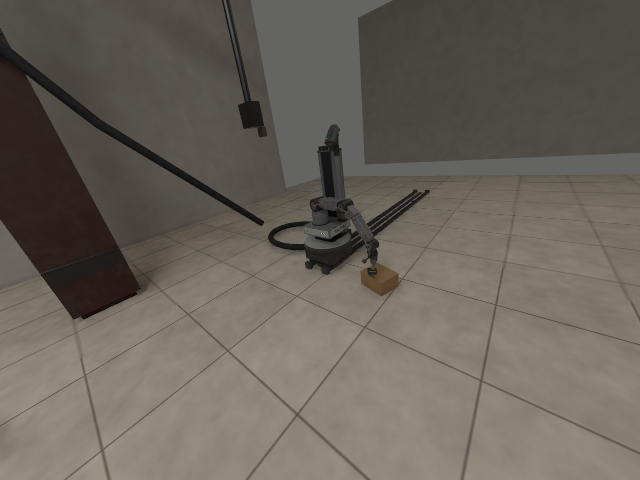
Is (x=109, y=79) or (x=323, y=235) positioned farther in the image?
(x=109, y=79)

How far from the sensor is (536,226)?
2.338m

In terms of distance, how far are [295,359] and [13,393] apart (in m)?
1.632

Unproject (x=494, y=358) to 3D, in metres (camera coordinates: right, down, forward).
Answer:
(0.865, 0.588, 1.130)

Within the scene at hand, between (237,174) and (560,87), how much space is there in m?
7.260

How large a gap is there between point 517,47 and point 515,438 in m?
7.697

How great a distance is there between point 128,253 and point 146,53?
9.290ft

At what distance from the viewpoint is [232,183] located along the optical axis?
4517 millimetres

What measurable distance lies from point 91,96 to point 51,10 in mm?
831

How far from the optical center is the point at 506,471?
769 millimetres

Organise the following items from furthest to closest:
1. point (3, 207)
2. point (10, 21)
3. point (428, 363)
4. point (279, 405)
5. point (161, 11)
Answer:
point (161, 11), point (10, 21), point (3, 207), point (428, 363), point (279, 405)

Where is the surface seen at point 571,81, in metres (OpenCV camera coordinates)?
(5.402, -3.404, 4.894)

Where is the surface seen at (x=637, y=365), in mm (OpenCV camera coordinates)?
(1417, 560, 1017)

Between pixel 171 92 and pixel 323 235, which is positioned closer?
pixel 323 235

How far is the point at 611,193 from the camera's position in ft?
9.477

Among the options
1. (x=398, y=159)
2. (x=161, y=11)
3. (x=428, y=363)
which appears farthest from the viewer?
(x=398, y=159)

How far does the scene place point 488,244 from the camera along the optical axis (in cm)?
213.5

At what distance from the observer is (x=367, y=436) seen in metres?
0.907

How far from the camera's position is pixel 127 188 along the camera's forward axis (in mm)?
3311

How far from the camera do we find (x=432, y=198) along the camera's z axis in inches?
144.15

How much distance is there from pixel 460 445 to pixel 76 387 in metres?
1.948

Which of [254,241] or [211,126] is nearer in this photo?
[254,241]

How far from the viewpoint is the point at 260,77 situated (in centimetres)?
459.3
